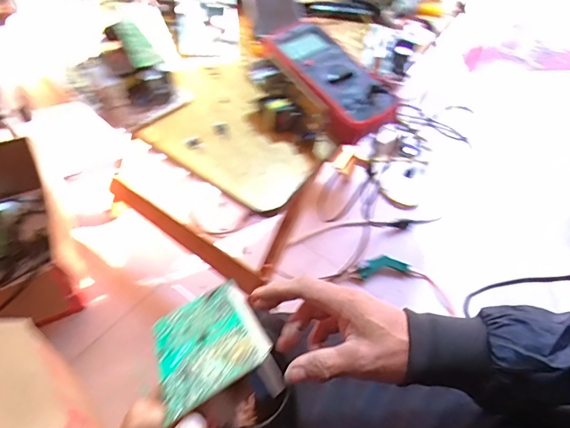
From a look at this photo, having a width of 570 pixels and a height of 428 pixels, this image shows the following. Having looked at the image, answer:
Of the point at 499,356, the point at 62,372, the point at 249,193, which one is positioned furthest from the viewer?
the point at 62,372

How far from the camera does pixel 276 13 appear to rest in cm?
64.2

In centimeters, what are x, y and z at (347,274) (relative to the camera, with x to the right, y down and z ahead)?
(14.8, 14.5, 101.4)

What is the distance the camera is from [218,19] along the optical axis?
580mm

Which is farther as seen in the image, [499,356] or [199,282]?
[199,282]

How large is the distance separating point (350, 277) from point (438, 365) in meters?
0.660

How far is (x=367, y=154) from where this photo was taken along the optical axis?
1.295m

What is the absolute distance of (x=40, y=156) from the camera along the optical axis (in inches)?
39.90

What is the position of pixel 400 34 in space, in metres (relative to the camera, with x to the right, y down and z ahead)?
(0.164, -0.255, 0.607)

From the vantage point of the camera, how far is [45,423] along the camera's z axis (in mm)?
559

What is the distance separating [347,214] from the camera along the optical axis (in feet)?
3.544

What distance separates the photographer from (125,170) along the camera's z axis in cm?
104.0

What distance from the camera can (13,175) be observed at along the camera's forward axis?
995 millimetres

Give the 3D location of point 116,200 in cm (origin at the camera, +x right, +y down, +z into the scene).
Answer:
(-40.9, -3.3, 103.0)

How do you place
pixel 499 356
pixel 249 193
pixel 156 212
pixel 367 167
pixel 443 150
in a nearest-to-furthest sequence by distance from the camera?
pixel 499 356 < pixel 249 193 < pixel 156 212 < pixel 367 167 < pixel 443 150

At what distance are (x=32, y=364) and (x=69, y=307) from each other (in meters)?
0.270

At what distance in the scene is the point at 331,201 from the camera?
1.177 meters

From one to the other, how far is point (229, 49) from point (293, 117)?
0.591 ft

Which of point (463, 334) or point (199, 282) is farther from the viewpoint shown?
point (199, 282)

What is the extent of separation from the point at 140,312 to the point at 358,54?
0.713m

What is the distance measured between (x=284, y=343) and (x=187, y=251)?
22.38 inches

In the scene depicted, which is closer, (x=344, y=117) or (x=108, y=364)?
(x=344, y=117)

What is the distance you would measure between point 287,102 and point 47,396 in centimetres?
51.8
